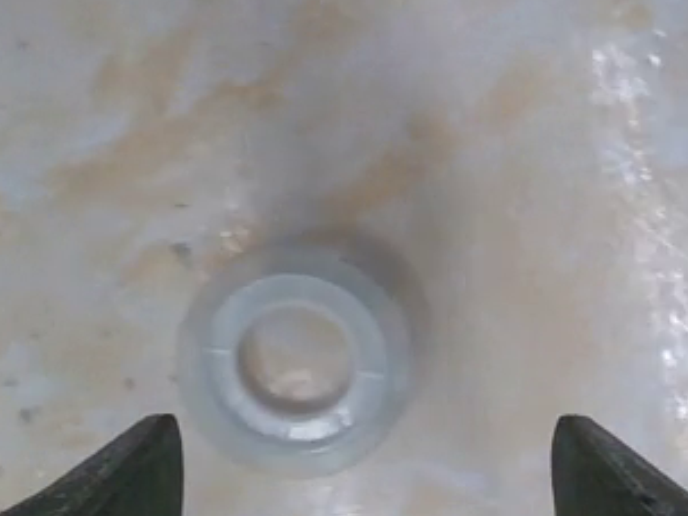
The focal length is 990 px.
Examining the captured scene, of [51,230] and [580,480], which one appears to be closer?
[580,480]

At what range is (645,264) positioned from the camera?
0.204m

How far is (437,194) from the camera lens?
0.205 m

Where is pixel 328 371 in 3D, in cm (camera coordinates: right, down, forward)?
(-0.3, 2.5, 21.3)

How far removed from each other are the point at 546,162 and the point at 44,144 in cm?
10.4

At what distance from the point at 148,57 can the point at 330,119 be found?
3.9 centimetres

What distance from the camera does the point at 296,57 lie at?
20.1cm

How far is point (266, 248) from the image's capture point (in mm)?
209

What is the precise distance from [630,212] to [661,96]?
0.080 ft

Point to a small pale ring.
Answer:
(294, 355)

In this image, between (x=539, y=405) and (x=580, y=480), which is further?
(x=539, y=405)

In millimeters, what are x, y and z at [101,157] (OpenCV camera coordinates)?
(-50, -21, 208)

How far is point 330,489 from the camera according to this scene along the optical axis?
0.721ft

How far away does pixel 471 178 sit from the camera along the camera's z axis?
203 millimetres

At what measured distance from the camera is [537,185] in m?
0.203

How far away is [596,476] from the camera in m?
0.114

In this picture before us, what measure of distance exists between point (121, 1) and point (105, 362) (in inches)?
3.01

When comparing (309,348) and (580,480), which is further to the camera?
(309,348)
